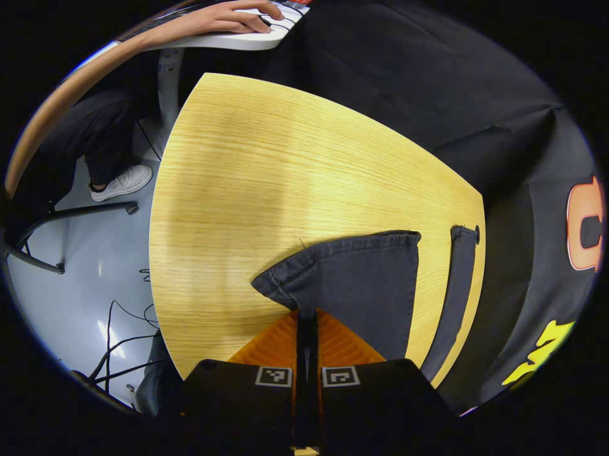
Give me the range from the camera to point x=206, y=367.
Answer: 5.9 centimeters
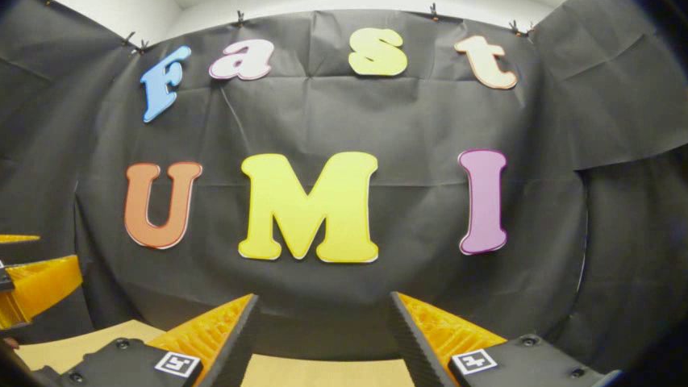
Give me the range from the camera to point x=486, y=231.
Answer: 62.9 centimeters
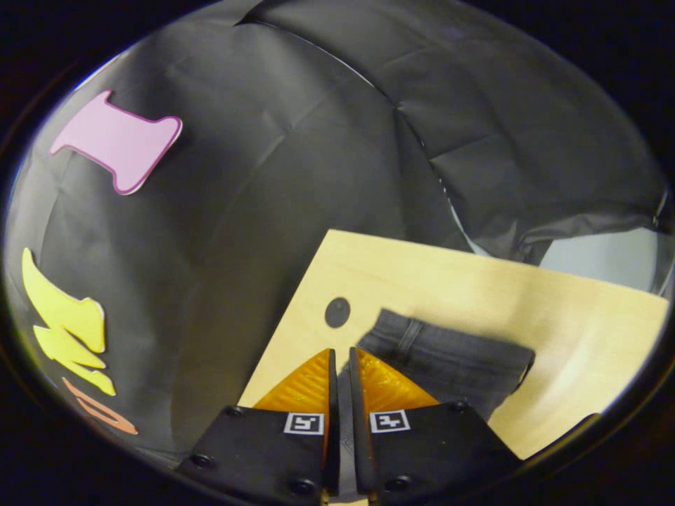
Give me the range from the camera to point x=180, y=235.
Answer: 30.6 centimeters
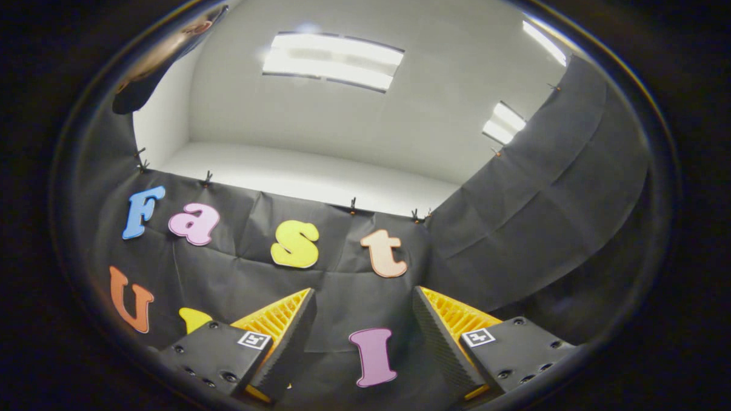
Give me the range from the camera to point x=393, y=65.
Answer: 143.2 centimeters
